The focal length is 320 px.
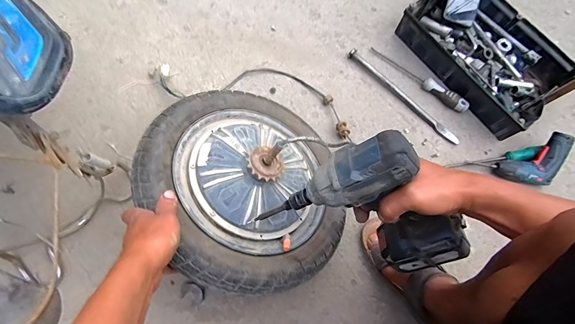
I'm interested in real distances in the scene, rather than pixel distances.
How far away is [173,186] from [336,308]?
1.264ft

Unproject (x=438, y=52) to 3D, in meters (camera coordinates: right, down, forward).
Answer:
(0.338, -0.245, 0.712)

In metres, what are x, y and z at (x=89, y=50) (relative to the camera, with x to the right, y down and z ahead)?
(-0.444, -0.249, 0.713)

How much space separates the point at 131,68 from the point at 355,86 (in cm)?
51.0

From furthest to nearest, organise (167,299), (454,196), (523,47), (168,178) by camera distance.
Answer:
(523,47) → (167,299) → (168,178) → (454,196)

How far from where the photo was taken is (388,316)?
0.612 metres

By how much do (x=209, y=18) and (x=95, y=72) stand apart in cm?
28.4

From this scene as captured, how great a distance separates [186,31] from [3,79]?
49.2 centimetres

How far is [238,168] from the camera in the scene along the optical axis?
0.511 meters

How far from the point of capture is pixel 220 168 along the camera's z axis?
49.5cm

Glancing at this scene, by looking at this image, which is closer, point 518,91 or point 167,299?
point 167,299

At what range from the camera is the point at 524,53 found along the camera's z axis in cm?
74.1

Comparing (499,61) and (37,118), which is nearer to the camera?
(37,118)

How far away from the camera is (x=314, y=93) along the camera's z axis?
2.409 ft

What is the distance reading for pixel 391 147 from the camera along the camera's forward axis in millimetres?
322

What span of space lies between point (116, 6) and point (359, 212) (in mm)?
733

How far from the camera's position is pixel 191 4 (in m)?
0.766

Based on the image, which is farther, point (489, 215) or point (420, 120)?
point (420, 120)

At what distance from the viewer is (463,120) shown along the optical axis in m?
0.744

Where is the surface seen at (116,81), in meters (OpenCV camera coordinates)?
(-0.375, -0.178, 0.699)

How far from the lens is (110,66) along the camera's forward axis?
707mm

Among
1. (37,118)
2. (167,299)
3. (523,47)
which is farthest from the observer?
(523,47)

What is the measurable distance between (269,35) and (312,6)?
0.461 ft
